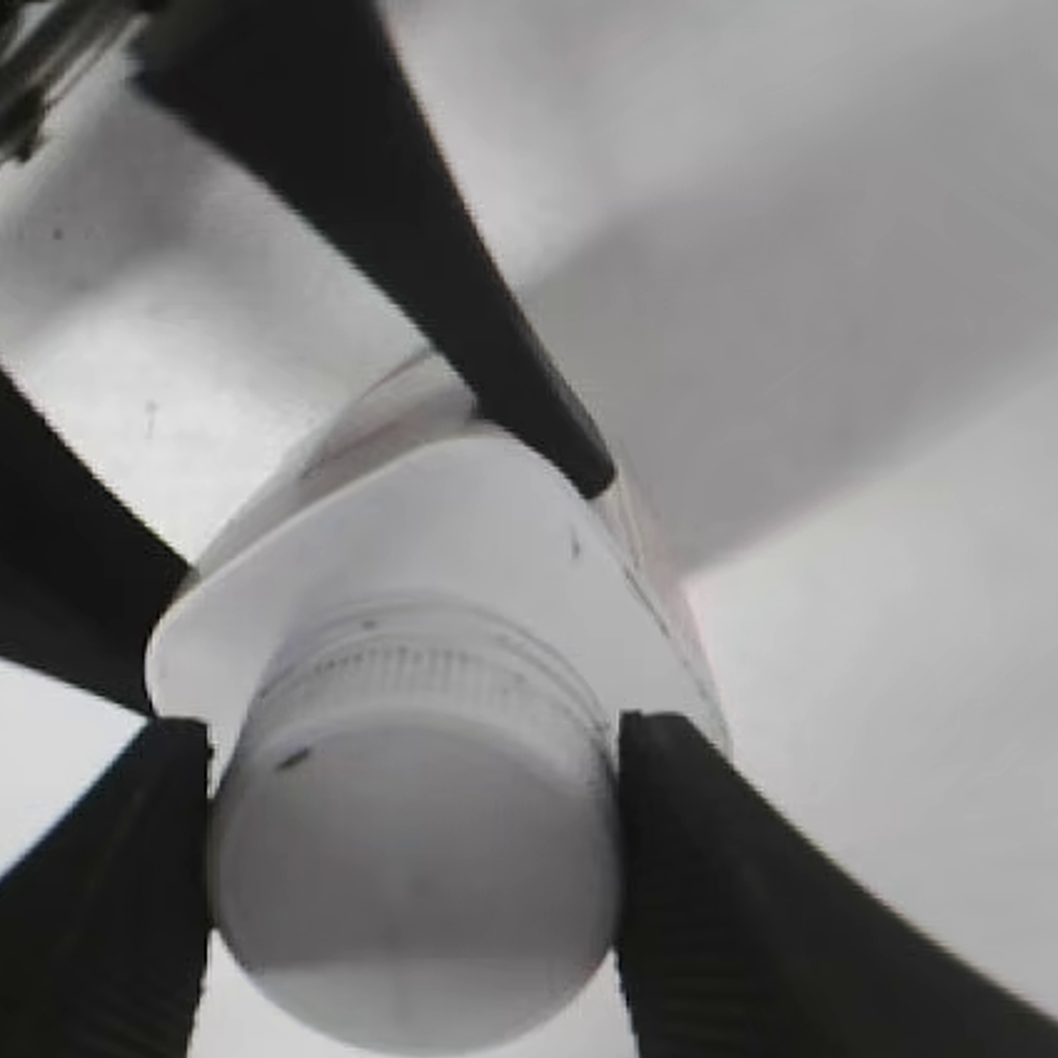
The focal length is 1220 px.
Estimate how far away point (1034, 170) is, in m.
0.202
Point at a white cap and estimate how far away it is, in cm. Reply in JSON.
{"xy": [415, 837], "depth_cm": 11.0}
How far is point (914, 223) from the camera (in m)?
0.206
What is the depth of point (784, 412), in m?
0.219
